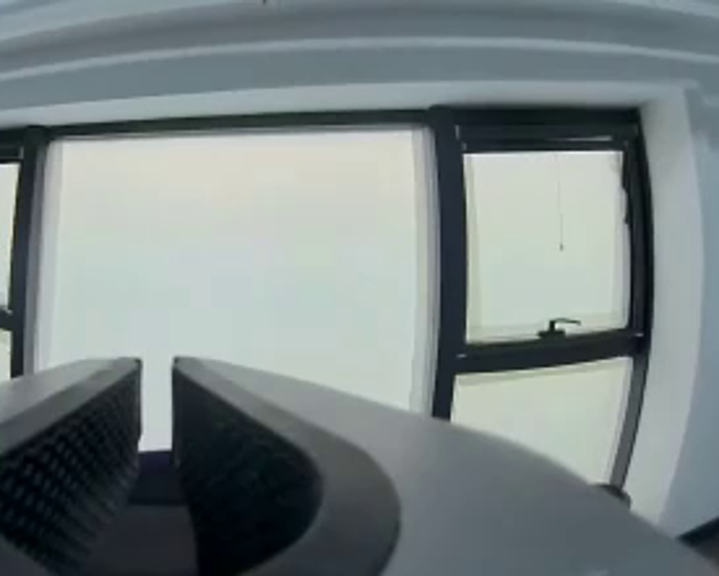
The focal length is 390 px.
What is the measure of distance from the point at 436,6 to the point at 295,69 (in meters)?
0.515

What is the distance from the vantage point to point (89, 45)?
94.0 centimetres

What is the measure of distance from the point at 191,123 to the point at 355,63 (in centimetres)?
66.0

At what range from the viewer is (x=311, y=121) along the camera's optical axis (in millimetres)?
1379

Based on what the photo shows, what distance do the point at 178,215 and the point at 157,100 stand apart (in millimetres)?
467

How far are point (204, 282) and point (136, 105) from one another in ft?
2.323

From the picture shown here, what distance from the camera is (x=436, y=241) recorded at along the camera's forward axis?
4.827 ft

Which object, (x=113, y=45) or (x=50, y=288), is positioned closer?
(x=113, y=45)

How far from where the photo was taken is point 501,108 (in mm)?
1453

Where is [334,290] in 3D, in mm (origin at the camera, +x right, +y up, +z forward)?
(-87, -10, 1496)

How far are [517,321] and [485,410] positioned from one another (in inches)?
13.08

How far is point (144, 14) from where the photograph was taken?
0.930 m

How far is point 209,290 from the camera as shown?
1.422 meters

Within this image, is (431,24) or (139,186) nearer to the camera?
(431,24)

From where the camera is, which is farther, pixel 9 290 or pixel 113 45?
pixel 9 290

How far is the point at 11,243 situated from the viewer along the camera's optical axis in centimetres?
117.8

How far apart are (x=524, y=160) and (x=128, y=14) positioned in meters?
1.483

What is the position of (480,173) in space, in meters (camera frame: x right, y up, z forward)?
(0.457, 0.391, 1.505)

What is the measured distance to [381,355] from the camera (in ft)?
5.084

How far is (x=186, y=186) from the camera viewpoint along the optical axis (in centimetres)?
136.5

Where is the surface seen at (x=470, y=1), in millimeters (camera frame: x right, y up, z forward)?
(436, 861, 1144)
